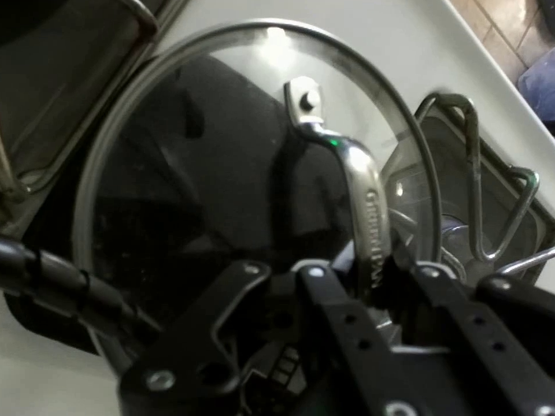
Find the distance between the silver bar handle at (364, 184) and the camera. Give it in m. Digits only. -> 0.142
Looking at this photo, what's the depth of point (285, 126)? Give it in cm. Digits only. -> 17.2
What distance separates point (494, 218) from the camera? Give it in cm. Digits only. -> 36.2
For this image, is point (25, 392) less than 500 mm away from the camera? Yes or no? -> yes
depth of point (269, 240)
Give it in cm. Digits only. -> 16.9
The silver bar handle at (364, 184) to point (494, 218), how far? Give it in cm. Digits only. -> 27.1
